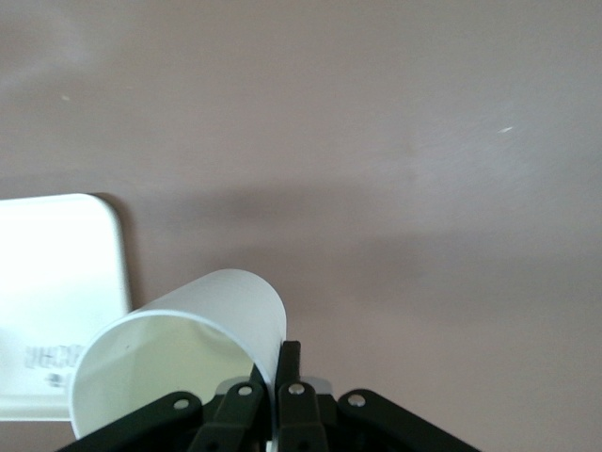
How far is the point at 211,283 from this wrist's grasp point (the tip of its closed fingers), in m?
0.049

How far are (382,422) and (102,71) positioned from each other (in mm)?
357

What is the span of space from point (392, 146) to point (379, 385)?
206 mm

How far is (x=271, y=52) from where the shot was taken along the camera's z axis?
30.0 centimetres

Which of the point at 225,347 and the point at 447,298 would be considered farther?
the point at 447,298

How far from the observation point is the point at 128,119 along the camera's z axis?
324 millimetres

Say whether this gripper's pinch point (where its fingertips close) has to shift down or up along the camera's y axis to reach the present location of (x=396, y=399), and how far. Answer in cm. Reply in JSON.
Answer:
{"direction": "down", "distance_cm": 9.2}

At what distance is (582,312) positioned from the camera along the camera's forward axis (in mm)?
288

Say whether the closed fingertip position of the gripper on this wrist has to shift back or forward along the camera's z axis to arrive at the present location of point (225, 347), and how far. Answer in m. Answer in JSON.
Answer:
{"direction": "forward", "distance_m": 0.036}

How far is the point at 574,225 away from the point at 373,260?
0.516ft

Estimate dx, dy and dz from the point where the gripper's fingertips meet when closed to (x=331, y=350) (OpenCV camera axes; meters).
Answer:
(0.036, 0.049, 0.158)

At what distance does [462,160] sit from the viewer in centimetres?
28.9

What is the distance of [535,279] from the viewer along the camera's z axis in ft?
0.953

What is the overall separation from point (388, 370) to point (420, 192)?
0.512 ft

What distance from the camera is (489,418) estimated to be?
1.011 ft

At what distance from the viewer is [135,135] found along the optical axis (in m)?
0.325

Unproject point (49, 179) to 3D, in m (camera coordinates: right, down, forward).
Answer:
(-0.241, -0.046, 0.342)

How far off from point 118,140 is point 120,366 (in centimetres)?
24.9

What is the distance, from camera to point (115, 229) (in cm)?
33.2

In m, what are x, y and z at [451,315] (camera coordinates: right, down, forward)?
(0.124, 0.074, 0.303)

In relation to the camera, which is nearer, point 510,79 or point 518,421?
point 510,79

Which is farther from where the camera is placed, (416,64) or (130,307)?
(130,307)

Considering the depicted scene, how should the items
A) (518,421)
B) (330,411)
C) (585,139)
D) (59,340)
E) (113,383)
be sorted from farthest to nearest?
1. (59,340)
2. (518,421)
3. (585,139)
4. (113,383)
5. (330,411)

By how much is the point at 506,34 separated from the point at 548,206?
136 mm

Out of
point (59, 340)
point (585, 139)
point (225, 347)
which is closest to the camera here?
point (225, 347)

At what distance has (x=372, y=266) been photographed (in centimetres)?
30.8

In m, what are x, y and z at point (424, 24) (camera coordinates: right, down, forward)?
(0.094, -0.158, 0.281)
